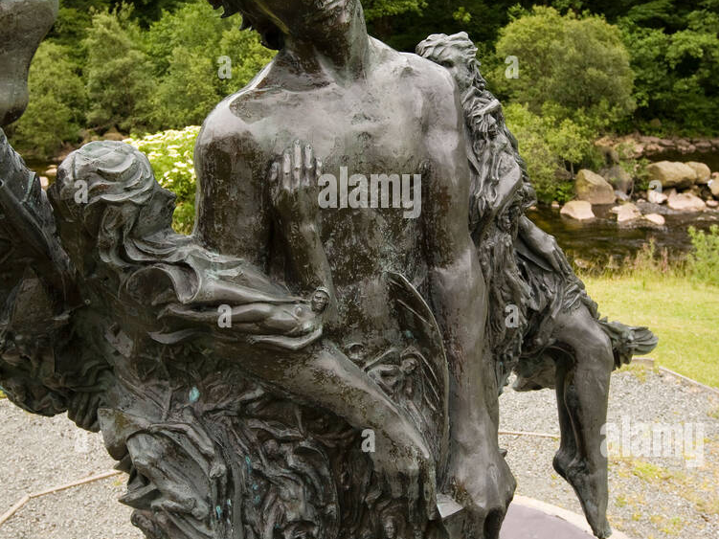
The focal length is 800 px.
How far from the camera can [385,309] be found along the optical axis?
3.18 meters

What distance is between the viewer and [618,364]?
429 cm

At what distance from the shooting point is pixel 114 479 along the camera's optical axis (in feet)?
22.1

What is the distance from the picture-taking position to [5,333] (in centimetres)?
310

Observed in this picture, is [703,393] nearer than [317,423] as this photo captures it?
No

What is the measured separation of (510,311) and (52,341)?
1918mm

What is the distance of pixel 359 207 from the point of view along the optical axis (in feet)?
9.95

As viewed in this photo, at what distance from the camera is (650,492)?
635cm

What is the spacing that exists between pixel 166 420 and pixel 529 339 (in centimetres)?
171

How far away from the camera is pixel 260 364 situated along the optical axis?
3014 millimetres

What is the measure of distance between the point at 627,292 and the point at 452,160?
9.28 metres

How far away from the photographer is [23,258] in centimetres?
303

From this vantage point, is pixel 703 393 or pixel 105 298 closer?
pixel 105 298

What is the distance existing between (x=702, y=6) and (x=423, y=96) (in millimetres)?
26190

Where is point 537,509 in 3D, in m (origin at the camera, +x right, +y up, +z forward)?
(1.22, -1.64, 5.56)

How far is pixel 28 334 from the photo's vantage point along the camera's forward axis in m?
3.14

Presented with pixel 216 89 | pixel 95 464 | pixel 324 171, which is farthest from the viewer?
pixel 216 89

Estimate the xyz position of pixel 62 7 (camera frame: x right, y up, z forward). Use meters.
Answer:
(-8.78, 7.77, 23.62)

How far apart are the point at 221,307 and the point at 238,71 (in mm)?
13798

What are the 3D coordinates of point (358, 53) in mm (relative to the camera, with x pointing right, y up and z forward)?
(-4, 828, 3046)

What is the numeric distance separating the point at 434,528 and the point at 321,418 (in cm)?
65

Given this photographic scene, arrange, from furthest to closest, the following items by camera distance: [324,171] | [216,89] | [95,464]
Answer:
1. [216,89]
2. [95,464]
3. [324,171]
